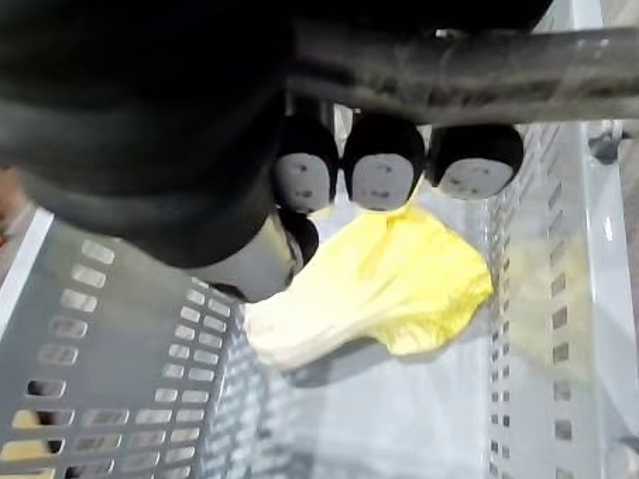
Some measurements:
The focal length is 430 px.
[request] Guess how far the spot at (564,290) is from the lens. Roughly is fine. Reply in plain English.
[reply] The spot at (564,290) sits about 6 in away.
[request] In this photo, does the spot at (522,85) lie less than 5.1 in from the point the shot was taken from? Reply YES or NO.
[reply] YES
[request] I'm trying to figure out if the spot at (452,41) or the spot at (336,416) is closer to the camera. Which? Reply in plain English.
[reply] The spot at (452,41) sits closer.
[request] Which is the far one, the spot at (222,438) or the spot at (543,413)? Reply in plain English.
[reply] The spot at (222,438) is the more distant one.
